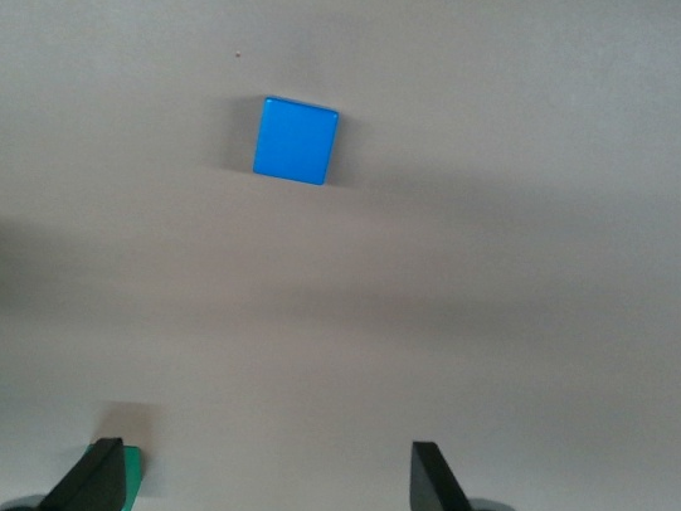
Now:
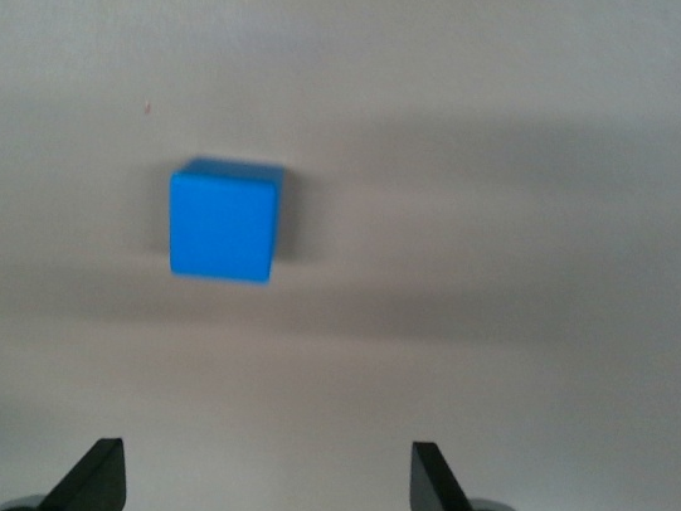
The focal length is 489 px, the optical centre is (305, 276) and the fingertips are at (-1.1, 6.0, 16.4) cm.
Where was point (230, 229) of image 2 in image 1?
[302, 142]
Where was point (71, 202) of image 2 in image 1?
[171, 120]
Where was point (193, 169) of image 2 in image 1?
[276, 98]
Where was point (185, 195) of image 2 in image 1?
[273, 114]
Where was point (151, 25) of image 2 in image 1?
out of view
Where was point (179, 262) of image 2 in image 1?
[260, 163]
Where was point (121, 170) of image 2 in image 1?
[212, 99]
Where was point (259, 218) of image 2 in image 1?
[324, 136]
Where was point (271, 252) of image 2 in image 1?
[327, 163]
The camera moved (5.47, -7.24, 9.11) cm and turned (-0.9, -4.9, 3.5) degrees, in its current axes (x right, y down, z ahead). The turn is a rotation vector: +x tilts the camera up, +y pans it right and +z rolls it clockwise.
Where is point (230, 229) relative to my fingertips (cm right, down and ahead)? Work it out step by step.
In image 1: (302, 142)
Lens distortion: small
Corrected for the turn = (302, 142) rotated by (0.9, 4.9, -3.5) degrees = (335, 133)
Parallax in x = 335 - 230 = 105 px
Pixels from centre = 335 - 305 = 30 px
Depth = (focal length × move right - pixels from centre × move ahead) / parallax = (489 × 5.47 - 30 × 9.11) / 105 = (2674.83 - 273.3) / 105 = 2401.53 / 105 = 22.9 cm
Right of the camera = (x - centre x) × depth / focal length = (230 - 305) × 22.9 / 489 = -3.5 cm
Down from the camera = (y - centre y) × depth / focal length = (229 - 276) × 22.9 / 489 = -2.2 cm
Offset = (right, down, depth) - fingertips = (-3.5, -2.2, 22.9) - (-1.1, 6.0, 16.4) = (-2.4, -8.2, 6.5) cm
Between the fingers? no
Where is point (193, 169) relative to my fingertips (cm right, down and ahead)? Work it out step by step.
In image 1: (276, 98)
Lens distortion: small
Corrected for the turn = (276, 98) rotated by (0.9, 4.9, -3.5) degrees = (307, 91)
Parallax in x = 307 - 193 = 114 px
Pixels from centre = 307 - 305 = 2 px
Depth = (focal length × move right - pixels from centre × move ahead) / parallax = (489 × 5.47 - 2 × 9.11) / 114 = (2674.83 - 18.22) / 114 = 2656.61 / 114 = 23.3 cm
Right of the camera = (x - centre x) × depth / focal length = (193 - 305) × 23.3 / 489 = -5.3 cm
Down from the camera = (y - centre y) × depth / focal length = (169 - 276) × 23.3 / 489 = -5.1 cm
Offset = (right, down, depth) - fingertips = (-5.3, -5.1, 23.3) - (-1.1, 6.0, 16.4) = (-4.2, -11.1, 6.9) cm
Between the fingers? no
